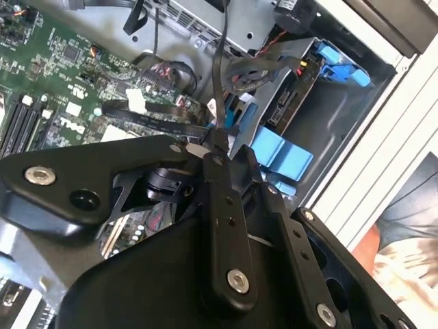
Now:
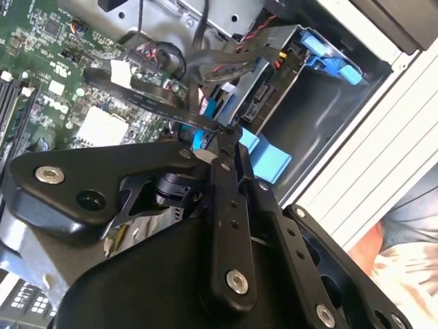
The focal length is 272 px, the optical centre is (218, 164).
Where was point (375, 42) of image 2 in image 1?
[381, 48]
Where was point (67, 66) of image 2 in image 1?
[84, 87]
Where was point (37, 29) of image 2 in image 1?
[57, 55]
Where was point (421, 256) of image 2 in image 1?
[416, 252]
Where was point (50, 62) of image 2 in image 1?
[68, 85]
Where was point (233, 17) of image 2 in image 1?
[249, 34]
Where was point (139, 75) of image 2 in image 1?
[154, 93]
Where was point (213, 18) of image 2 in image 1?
[231, 36]
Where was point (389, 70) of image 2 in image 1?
[393, 72]
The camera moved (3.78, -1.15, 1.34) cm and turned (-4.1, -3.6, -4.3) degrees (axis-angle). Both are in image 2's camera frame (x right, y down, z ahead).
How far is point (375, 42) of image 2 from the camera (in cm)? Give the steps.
Match in image 1: (381, 48)
Lens distortion: small
With the camera's turn undone = (381, 48) rotated by (4.1, 3.6, 4.3) degrees = (421, 33)
Shift in x = 421 - 375 = 46 px
Pixels from centre = 421 - 218 = 203 px
Depth = (focal length * move right - pixels from centre * move ahead) / shift = (272 * 3.78 - 203 * 1.34) / 46 = (1028.16 - 272.02) / 46 = 756.14 / 46 = 16.4 cm
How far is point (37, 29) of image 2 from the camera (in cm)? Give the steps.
Match in image 1: (57, 55)
Lens distortion: small
With the camera's turn undone = (57, 55) rotated by (4.1, 3.6, 4.3) degrees = (84, 25)
Shift in x = 84 - 37 = 47 px
Pixels from centre = 84 - 218 = -134 px
Depth = (focal length * move right - pixels from centre * move ahead) / shift = (272 * 3.78 - (-134) * 1.34) / 47 = (1028.16 - (-179.56)) / 47 = 1207.72 / 47 = 25.7 cm
